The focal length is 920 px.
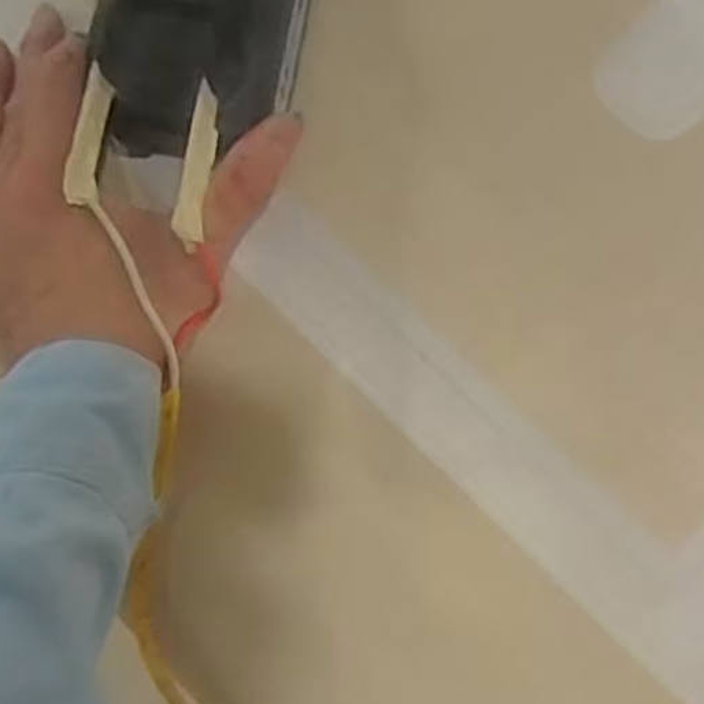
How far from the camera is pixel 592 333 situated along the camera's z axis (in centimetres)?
34.4

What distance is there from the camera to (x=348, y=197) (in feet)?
1.192

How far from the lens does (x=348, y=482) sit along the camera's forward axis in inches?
13.76

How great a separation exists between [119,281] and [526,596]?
7.33 inches

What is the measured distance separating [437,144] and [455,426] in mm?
111

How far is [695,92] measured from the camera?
34.5 cm

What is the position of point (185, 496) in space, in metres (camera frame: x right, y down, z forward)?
(-0.061, 0.053, 0.343)

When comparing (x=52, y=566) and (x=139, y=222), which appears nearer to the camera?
(x=52, y=566)

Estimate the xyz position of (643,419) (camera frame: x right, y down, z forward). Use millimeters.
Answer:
(109, 25, 337)

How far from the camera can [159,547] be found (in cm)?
34.5

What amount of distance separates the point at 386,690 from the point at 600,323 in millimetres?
160

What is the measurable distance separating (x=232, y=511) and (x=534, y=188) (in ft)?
0.553

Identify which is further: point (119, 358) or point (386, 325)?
point (386, 325)

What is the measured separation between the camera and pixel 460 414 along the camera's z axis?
35.0 centimetres

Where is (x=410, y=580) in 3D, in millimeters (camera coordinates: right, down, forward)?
(22, 86, 345)

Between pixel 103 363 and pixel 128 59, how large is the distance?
117mm

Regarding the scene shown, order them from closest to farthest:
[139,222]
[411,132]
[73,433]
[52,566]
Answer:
[52,566] → [73,433] → [139,222] → [411,132]

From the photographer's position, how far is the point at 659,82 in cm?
34.8

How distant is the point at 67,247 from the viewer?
323 mm

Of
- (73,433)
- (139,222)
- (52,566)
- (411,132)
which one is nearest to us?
(52,566)

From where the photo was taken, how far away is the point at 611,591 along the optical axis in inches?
13.00

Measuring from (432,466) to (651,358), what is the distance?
93mm

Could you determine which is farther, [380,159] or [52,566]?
[380,159]
